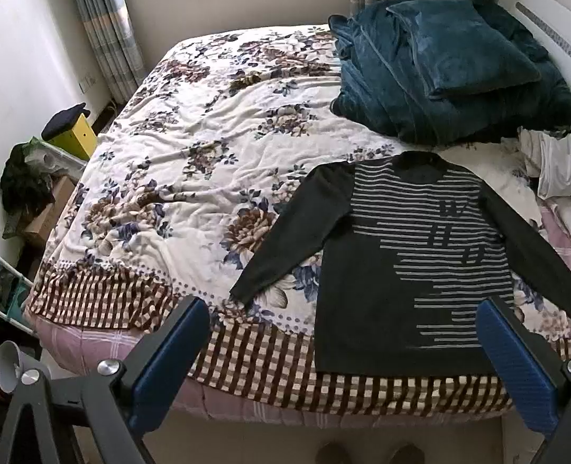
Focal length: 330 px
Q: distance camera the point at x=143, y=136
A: 117.9 centimeters
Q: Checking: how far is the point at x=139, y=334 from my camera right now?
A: 73.8 centimeters
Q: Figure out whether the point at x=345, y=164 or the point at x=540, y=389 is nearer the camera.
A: The point at x=540, y=389
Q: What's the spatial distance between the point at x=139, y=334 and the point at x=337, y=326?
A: 49.0 centimeters
